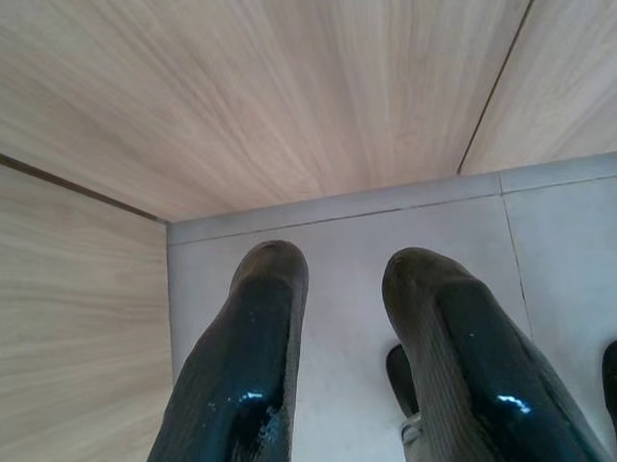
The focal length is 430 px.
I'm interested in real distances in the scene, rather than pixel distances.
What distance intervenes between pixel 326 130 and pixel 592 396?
0.535 meters

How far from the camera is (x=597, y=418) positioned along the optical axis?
0.586 m

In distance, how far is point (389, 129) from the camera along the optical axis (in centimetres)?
45.2

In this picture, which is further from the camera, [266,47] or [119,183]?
[119,183]

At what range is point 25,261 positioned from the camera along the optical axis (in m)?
0.449

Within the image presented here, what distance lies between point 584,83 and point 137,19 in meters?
0.382

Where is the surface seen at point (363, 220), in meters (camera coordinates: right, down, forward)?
(0.091, -0.016, 0.696)

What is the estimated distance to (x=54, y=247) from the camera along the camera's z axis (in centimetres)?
48.8

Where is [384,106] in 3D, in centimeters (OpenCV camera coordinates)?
(7.0, -11.6, 39.5)

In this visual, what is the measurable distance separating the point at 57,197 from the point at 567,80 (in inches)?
21.58

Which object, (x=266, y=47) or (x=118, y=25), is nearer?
(x=118, y=25)

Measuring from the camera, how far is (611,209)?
2.064 feet

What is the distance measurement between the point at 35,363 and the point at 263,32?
40.4 cm

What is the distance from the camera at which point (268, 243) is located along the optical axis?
102mm

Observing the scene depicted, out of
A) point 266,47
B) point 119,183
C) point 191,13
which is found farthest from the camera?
point 119,183

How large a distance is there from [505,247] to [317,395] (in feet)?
1.225

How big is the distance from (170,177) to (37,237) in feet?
0.508

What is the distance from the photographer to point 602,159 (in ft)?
2.108

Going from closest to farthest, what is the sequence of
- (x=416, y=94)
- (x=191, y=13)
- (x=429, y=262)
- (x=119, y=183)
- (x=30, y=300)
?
1. (x=429, y=262)
2. (x=191, y=13)
3. (x=416, y=94)
4. (x=30, y=300)
5. (x=119, y=183)

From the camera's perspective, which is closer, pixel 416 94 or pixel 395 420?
pixel 416 94

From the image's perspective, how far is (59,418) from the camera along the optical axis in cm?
46.5

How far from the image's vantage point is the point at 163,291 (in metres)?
0.697

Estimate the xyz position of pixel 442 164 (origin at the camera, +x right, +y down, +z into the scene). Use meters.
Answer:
(0.183, -0.092, 0.580)
